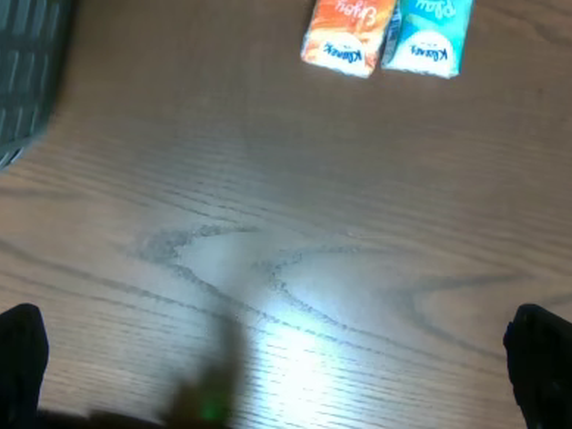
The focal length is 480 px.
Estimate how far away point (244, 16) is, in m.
0.370
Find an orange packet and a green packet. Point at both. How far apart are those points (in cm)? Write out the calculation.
Orange packet: at (353, 8), depth: about 33.5 cm
Green packet: at (430, 22), depth: about 32.8 cm
Difference in the image plane: about 5.3 cm
Depth difference = 33.5 - 32.8 = 0.7 cm
Straight-line distance = sqrt(difference in the image plane^2 + depth difference^2) = sqrt(5.3^2 + 0.7^2) = 5.3 cm
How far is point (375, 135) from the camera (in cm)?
37.8
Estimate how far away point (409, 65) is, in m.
0.344
